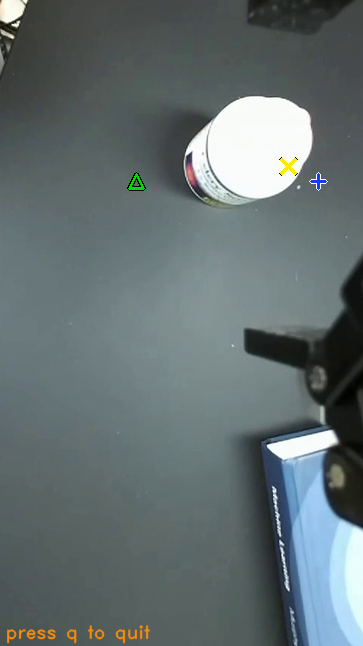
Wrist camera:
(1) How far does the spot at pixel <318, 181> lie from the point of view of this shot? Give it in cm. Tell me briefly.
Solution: Maybe 38.6 cm.
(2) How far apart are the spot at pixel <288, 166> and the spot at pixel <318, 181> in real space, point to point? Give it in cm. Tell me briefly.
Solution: Straight line: 11.7 cm.
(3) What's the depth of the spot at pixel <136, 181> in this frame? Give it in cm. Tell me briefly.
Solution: About 35.9 cm from the camera.
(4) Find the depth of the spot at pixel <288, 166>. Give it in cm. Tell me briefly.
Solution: Looks like 27.9 cm.
